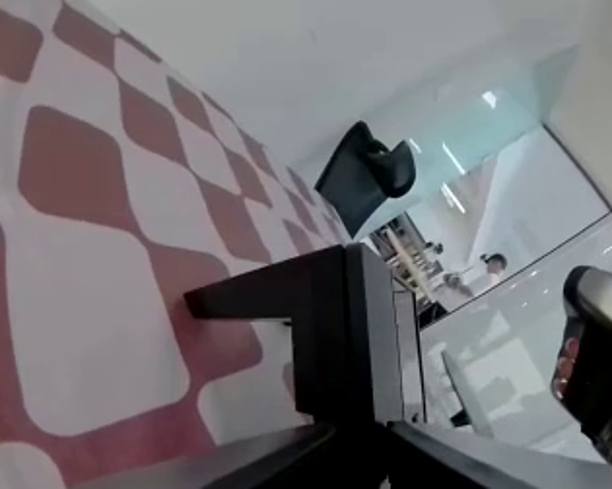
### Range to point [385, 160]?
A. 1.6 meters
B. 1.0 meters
B.

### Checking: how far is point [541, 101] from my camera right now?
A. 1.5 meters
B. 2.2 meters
A.

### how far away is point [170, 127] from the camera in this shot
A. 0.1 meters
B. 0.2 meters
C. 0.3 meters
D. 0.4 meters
C.

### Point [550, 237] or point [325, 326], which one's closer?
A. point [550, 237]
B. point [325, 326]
B.

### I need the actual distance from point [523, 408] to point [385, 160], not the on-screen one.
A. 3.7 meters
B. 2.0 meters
B.

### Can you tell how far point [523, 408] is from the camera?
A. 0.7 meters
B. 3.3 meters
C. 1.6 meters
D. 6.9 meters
C.

